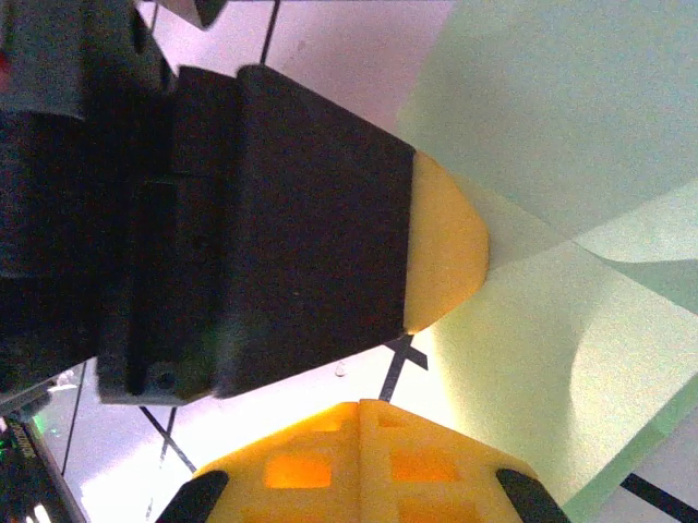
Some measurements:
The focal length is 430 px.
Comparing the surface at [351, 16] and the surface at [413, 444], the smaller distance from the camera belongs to the surface at [413, 444].
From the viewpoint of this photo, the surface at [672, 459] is 8.7 cm away.
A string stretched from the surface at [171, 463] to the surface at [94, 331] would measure 15.4 cm.
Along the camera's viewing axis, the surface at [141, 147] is 7.5 cm out.
